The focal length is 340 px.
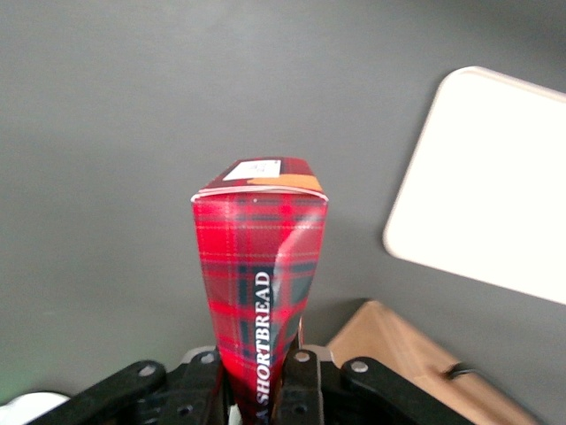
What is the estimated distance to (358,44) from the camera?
1.411ft

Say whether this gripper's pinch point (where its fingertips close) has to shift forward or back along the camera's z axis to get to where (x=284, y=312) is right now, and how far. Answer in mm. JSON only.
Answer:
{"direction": "back", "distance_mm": 63}

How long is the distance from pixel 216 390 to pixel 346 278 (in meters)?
0.434

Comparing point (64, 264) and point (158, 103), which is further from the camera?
point (64, 264)

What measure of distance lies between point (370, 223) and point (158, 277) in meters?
0.326

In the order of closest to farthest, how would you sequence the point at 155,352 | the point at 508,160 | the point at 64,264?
the point at 508,160
the point at 64,264
the point at 155,352

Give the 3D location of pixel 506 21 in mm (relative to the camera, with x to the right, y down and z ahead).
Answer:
(273, -241, 422)

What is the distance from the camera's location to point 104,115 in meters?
0.456

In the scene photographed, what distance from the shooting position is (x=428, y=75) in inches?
17.30

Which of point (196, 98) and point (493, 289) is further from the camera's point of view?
point (493, 289)

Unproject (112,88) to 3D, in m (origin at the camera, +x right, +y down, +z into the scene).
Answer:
(-0.227, -0.168, 0.447)

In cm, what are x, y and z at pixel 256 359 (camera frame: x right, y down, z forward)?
(-0.9, 4.3, 10.3)

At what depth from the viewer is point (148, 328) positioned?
0.541 meters

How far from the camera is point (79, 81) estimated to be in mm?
445

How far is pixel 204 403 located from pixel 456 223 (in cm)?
48.5

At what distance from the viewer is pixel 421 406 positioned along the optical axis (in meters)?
0.090

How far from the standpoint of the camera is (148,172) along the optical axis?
476 millimetres

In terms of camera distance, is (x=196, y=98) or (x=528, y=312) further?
(x=528, y=312)

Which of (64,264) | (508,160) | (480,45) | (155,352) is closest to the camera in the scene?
(480,45)

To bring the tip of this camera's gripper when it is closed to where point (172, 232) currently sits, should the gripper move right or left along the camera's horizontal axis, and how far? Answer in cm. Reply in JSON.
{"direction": "left", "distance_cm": 15.2}

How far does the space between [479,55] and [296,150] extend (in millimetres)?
260

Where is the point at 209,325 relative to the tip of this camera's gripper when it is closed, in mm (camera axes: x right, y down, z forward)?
(-108, 117, 374)

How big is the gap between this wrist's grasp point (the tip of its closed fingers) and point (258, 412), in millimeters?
55

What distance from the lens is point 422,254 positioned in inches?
19.79

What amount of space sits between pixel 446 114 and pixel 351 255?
0.755ft

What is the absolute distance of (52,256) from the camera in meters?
0.510

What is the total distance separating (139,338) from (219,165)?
31.1 centimetres
